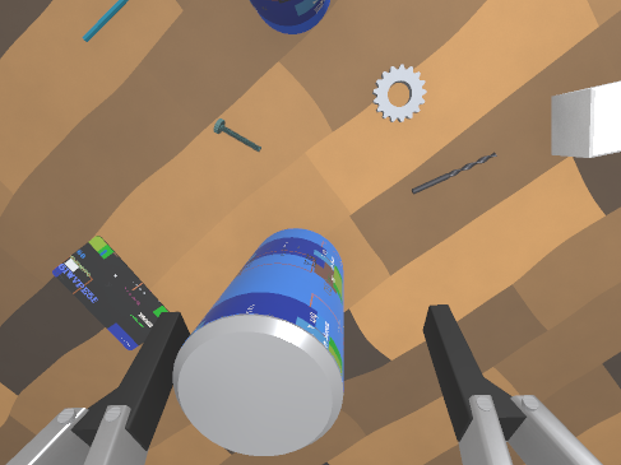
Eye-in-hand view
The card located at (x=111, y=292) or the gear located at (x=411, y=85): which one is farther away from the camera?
The card
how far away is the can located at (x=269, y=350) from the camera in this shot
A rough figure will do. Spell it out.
Eleven centimetres
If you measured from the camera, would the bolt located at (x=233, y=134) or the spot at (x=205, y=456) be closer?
The bolt located at (x=233, y=134)
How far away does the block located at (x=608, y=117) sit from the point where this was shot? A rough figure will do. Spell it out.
Sixteen centimetres
